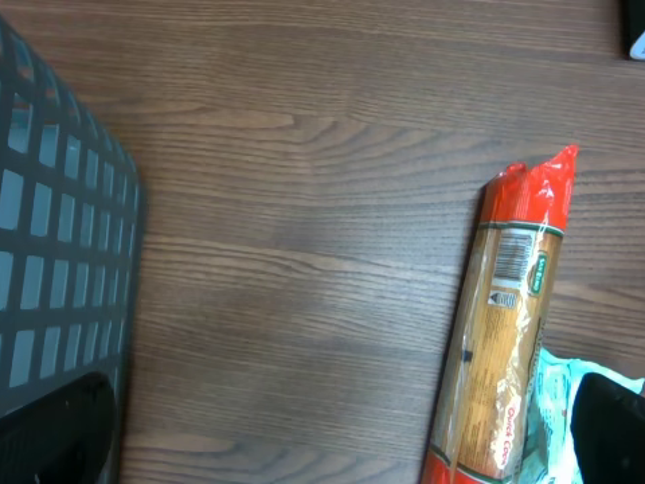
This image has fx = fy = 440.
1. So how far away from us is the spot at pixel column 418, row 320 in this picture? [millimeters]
362
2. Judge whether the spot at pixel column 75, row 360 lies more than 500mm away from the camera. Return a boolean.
False
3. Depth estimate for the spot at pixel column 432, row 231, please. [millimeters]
372
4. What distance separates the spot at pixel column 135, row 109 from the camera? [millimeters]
398
